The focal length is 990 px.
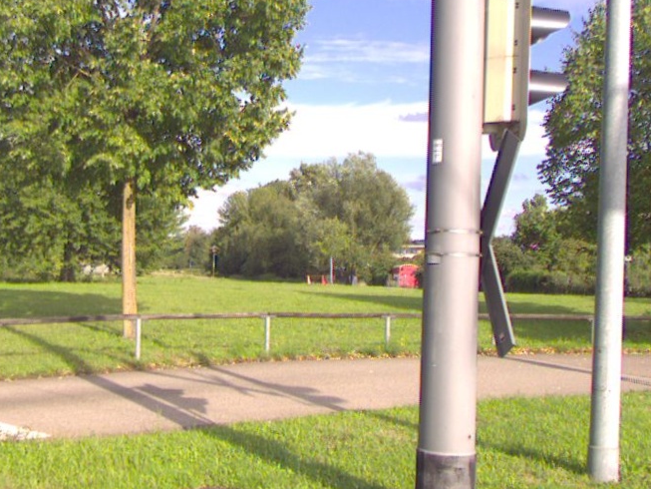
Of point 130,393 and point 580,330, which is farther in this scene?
point 580,330

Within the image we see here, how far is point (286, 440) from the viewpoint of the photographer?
835cm

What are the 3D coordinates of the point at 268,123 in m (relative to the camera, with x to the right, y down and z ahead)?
(-0.94, -1.86, 15.98)

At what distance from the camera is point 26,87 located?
15595 millimetres

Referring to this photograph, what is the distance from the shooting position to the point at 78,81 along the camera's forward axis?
1621 cm

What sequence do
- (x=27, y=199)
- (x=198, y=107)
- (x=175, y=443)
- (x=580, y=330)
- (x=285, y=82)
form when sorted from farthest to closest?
(x=27, y=199)
(x=580, y=330)
(x=285, y=82)
(x=198, y=107)
(x=175, y=443)

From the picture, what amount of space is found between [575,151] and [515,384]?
11.2 m

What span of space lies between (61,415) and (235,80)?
7382 mm

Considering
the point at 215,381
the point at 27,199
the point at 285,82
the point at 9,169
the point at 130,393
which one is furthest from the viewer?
the point at 27,199

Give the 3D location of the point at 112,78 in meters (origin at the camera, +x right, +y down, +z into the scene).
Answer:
(-3.33, -2.50, 15.25)

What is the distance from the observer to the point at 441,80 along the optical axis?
5.97 meters

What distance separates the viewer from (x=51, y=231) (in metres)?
40.9

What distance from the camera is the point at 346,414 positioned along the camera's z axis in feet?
33.1

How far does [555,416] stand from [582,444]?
3.23 ft

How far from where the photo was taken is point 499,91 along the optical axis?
20.5ft

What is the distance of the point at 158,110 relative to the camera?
15.5 metres

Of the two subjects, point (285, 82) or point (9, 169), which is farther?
point (285, 82)

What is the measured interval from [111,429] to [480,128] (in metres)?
4.34

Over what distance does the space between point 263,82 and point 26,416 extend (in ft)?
32.3

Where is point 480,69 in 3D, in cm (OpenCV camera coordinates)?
(85, -96, 601)

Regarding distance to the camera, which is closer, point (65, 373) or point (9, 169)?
point (65, 373)

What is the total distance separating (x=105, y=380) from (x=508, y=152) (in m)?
7.46

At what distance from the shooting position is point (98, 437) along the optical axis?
25.2ft
